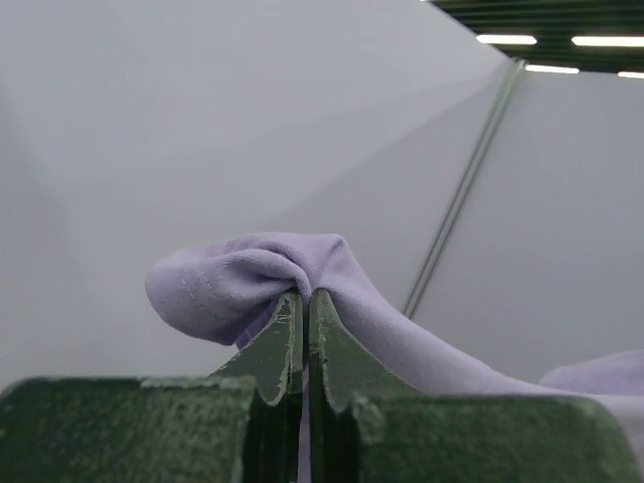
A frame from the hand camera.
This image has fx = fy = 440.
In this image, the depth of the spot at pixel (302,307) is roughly 12.4 cm.
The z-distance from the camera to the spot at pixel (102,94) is 65.3 cm.
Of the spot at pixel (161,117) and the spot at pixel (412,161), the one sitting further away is the spot at pixel (412,161).
